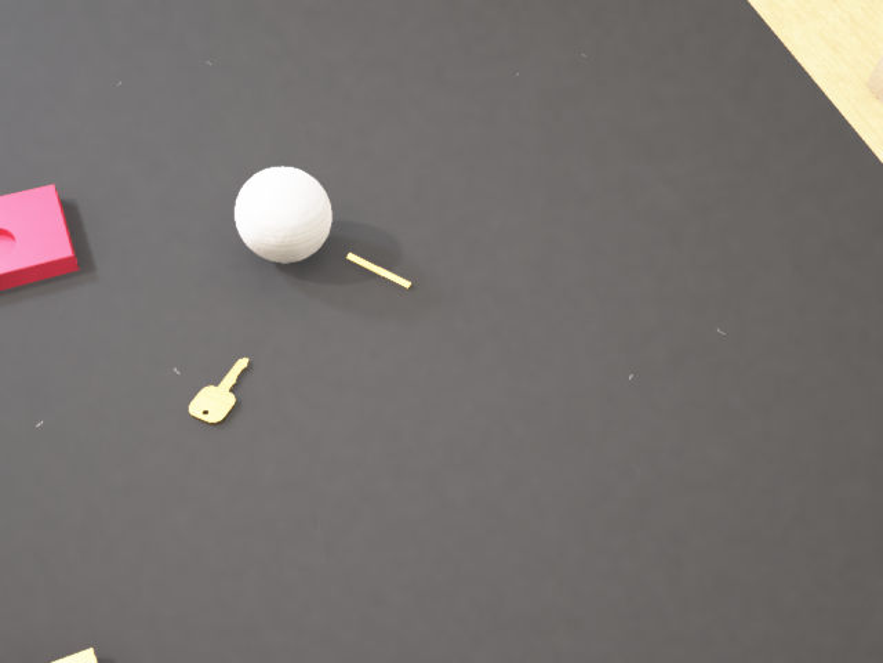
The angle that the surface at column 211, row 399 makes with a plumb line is 90 deg.
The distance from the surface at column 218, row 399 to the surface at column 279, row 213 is 12.8 cm.
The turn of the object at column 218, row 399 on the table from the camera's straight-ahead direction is 19 deg.
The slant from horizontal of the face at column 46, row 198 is 0 deg.
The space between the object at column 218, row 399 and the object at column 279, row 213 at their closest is 7.7 cm.
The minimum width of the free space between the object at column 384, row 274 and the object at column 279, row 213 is 2.0 cm.
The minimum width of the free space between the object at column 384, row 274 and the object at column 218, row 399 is 11.2 cm.
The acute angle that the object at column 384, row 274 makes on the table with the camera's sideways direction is 32 deg.
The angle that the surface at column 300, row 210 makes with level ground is 49 deg.
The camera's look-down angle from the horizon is 49 deg.
